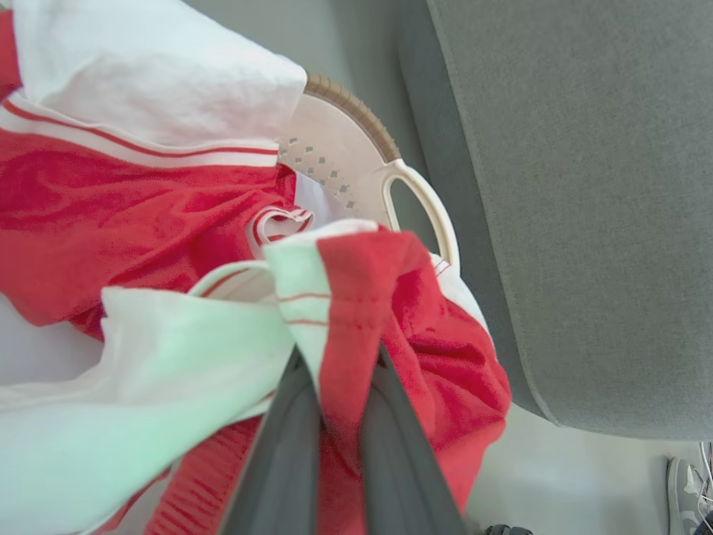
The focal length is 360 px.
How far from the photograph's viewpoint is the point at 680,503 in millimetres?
720

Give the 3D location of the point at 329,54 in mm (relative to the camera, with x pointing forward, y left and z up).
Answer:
(399, 29, 232)

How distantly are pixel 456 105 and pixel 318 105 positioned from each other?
0.21 meters

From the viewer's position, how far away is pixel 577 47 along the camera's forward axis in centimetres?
29.3

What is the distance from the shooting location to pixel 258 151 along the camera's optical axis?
20.3cm

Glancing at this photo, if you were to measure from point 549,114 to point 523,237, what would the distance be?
0.11 metres

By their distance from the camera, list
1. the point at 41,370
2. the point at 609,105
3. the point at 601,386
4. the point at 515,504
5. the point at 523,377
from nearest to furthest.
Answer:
the point at 41,370 < the point at 609,105 < the point at 601,386 < the point at 523,377 < the point at 515,504

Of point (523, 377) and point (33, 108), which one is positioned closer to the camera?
point (33, 108)

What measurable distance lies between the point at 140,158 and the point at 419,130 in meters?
0.30

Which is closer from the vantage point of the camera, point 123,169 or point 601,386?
point 123,169

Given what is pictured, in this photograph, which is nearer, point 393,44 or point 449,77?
point 449,77

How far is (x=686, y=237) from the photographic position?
28.3cm

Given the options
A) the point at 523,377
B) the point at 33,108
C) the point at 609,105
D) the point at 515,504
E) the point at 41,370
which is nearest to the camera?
the point at 33,108

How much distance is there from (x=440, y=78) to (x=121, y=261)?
1.118ft

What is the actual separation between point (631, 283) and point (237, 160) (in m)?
0.32

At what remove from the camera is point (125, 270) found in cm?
16.8

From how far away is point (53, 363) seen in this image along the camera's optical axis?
0.18m

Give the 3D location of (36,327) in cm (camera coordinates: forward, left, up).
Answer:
(17.9, 17.2, -3.2)

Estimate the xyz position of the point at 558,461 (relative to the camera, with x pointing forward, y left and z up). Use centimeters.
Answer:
(54.6, -30.6, -29.4)

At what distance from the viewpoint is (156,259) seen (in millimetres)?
174

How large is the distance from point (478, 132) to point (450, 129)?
3.1cm

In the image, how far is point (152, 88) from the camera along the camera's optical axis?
6.58 inches

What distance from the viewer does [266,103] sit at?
7.58 inches
